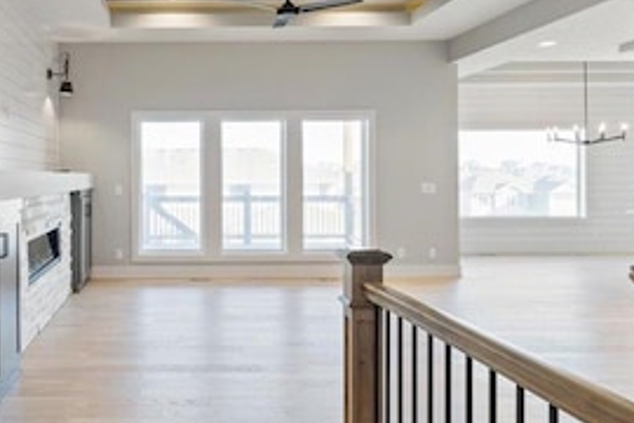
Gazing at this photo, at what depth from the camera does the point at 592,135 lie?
1208 centimetres

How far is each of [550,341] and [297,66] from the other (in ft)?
14.9

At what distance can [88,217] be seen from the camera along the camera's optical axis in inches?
327

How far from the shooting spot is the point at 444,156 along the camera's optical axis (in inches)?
370

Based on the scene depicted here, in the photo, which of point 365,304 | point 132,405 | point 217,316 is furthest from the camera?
point 217,316

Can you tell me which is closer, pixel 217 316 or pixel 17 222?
pixel 17 222

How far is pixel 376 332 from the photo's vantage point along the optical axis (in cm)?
262

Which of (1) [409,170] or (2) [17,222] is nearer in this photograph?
(2) [17,222]

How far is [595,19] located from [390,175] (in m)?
3.07

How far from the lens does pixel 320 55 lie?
9.05 meters

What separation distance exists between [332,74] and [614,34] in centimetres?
297

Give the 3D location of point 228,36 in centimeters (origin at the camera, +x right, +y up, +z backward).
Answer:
(-101, 197, -822)

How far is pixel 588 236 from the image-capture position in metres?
12.2

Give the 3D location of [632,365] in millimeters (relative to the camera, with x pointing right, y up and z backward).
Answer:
(1960, -977, -5257)

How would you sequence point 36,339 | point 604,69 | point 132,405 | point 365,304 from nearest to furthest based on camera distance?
1. point 365,304
2. point 132,405
3. point 36,339
4. point 604,69

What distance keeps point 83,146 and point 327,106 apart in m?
3.00

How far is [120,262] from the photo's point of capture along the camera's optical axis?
8665 mm

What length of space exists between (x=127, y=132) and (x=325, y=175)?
2484 millimetres

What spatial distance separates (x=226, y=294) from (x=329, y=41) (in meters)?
3.28

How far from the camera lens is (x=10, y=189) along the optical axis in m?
4.06

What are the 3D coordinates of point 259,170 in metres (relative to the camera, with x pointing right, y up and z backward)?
(-0.74, 0.51, -9.12)

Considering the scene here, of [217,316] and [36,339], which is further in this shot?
[217,316]

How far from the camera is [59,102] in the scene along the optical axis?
8.38 m
